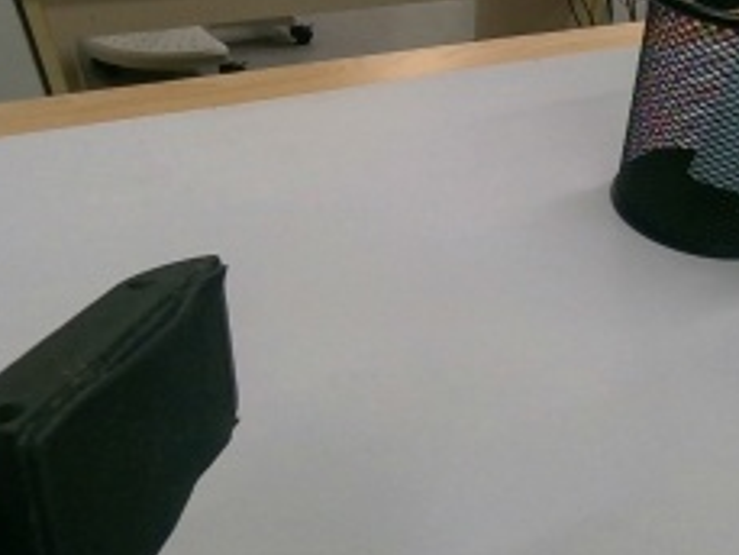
Prompt: Compute the depth of the cup located at 730,108 in camera coordinates.
Response: 22.8 centimetres

Prompt: Compute the depth of the spot at pixel 714,101 in camera coordinates.
Response: 22.9 centimetres

Prompt: Compute the depth of the spot at pixel 653,8 in camera coordinates.
Response: 23.8 centimetres

Prompt: Compute the depth of the spot at pixel 240,333 in camera coordinates.
Response: 24.8 centimetres

Prompt: Compute the depth of the spot at pixel 530,62 in camera coordinates.
Response: 43.2 centimetres

Prompt: Compute the depth of the spot at pixel 653,279 in camera coordinates.
Response: 25.7 centimetres

